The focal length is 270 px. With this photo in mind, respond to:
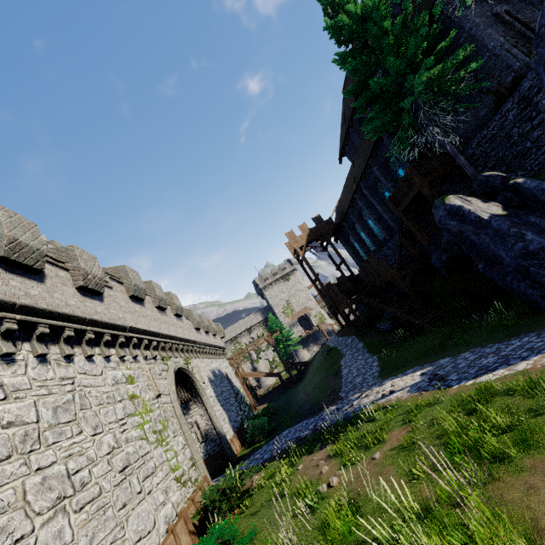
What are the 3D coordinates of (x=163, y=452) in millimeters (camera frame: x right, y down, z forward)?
(-4299, 7131, 10789)

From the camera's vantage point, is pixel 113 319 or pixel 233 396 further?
pixel 233 396

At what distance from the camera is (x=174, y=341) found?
17203mm

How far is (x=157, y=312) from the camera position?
1711 centimetres

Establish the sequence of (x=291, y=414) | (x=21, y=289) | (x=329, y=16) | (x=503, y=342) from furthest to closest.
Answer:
(x=291, y=414)
(x=329, y=16)
(x=503, y=342)
(x=21, y=289)

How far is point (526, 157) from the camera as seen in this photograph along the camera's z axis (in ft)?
40.9

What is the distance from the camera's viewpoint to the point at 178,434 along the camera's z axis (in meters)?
12.5

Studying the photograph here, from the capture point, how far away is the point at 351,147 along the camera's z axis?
99.0ft

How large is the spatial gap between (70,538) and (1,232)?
771 cm

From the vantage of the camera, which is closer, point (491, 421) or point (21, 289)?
point (491, 421)

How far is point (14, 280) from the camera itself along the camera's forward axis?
7.61m

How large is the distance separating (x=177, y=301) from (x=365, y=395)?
1437cm

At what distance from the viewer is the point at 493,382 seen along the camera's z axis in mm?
7773

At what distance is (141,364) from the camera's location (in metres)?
12.8

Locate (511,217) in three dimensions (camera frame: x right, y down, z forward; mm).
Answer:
(9519, -2189, 10859)

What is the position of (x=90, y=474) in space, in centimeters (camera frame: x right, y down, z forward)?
(-482, 536, 723)

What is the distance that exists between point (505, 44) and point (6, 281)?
20547mm

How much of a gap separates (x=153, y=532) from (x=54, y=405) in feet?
16.0

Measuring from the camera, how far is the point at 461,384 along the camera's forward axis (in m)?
9.05

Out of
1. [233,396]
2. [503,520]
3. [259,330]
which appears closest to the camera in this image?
[503,520]

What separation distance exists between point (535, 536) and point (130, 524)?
29.9 feet

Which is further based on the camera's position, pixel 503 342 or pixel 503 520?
pixel 503 342

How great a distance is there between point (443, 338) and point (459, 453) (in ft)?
34.4
